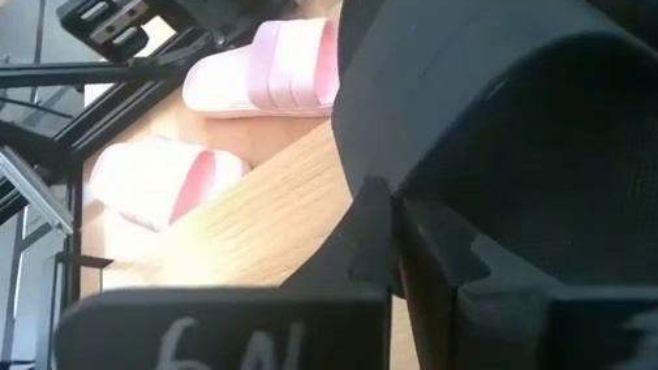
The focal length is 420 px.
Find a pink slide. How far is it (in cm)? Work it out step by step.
Location: (271, 77)
Edge pixels: (259, 29), (261, 115)
Apparent size = √((261 − 259)² + (115 − 29)²) = 86 px
Actual size ≈ 8.7 cm
Distance from the camera = focal length × actual size / apparent size = 420 × 8.7 / 86 = 42.5 cm
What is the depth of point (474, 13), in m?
0.105
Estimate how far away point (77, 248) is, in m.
0.537
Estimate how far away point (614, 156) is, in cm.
10.7
